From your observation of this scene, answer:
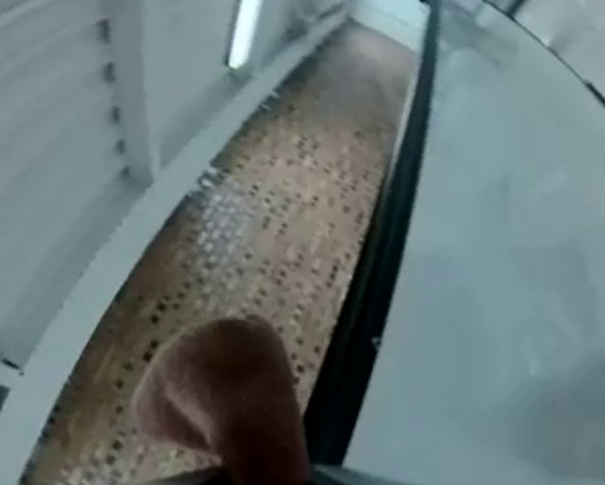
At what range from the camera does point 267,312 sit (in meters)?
1.67

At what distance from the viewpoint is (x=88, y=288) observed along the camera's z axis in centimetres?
143.2

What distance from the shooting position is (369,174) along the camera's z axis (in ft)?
8.53

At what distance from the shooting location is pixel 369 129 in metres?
2.97

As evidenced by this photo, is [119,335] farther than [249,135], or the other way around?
[249,135]

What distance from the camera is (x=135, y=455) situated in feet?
3.46

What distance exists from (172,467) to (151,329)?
0.70 meters

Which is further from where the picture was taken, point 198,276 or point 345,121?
point 345,121

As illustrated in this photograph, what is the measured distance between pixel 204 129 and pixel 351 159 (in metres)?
1.18

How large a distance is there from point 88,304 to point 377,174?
91.00 inches

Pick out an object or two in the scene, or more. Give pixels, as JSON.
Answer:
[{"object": "cloth", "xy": [247, 433]}]

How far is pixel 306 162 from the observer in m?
2.45

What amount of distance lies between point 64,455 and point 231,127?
239.5 centimetres

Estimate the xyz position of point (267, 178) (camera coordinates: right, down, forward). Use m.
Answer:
(-0.239, -0.461, 2.240)

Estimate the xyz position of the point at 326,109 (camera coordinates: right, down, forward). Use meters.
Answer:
(0.241, -1.259, 2.952)

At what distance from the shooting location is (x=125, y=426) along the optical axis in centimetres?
111.3

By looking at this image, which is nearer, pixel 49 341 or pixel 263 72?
pixel 49 341

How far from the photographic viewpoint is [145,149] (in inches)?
67.80
